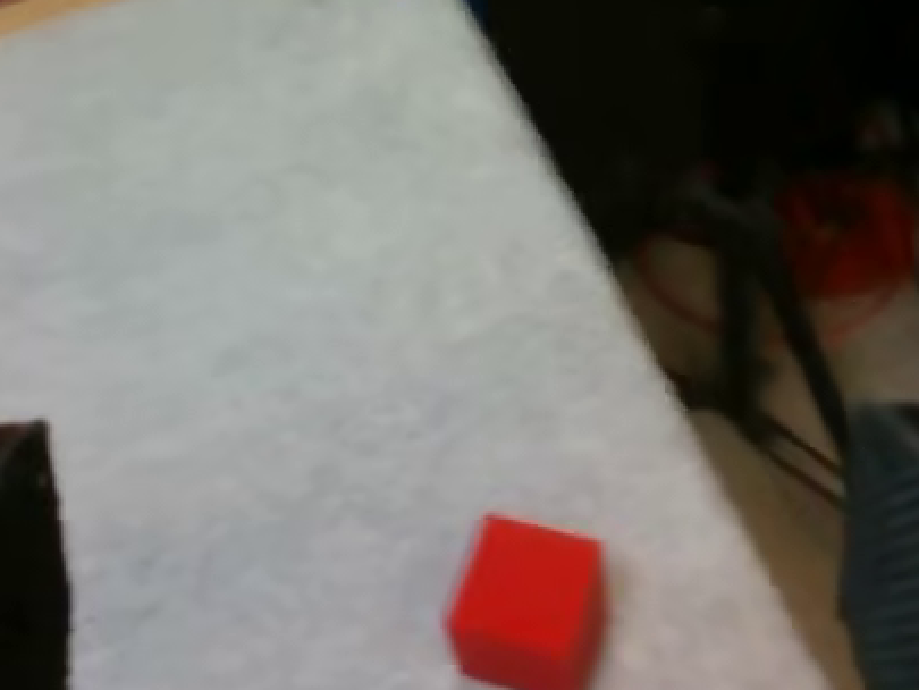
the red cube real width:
4.7 cm.
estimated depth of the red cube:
41.5 cm.
